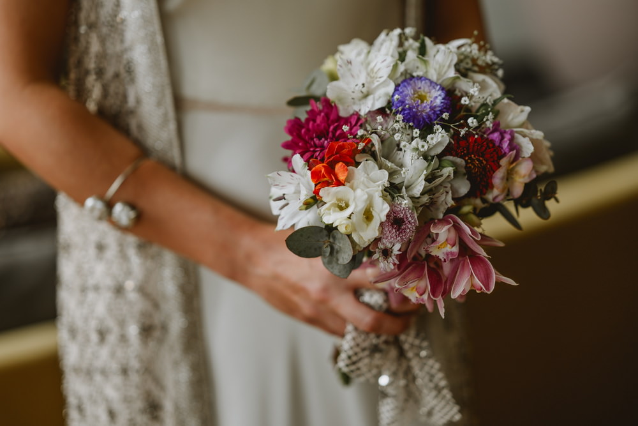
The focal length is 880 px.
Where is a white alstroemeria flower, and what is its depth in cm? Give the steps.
Pixel: (365, 75)
Opposite edges: (341, 114), (394, 30)
Span in pixels = √((394 - 341)² + (114 - 30)²) = 99 px
Real span ≈ 7.1 cm
Depth = focal length · real span / span in pixels = 880 · 7.1 / 99 = 63.1 cm
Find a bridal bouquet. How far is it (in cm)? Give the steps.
Pixel: (408, 164)
Opposite edges: (321, 258), (500, 62)
Span in pixels = √((500 - 321)² + (258 - 62)²) = 265 px
Real span ≈ 18.1 cm
Depth = focal length · real span / span in pixels = 880 · 18.1 / 265 = 60.1 cm
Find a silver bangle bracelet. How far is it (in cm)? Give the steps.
Pixel: (120, 207)
Opposite edges: (104, 220), (142, 156)
Span in pixels = √((142 - 104)² + (220 - 156)²) = 74 px
Real span ≈ 6.2 cm
Depth = focal length · real span / span in pixels = 880 · 6.2 / 74 = 73.7 cm
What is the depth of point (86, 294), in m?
0.82
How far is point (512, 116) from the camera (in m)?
0.63
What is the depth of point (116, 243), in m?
0.81
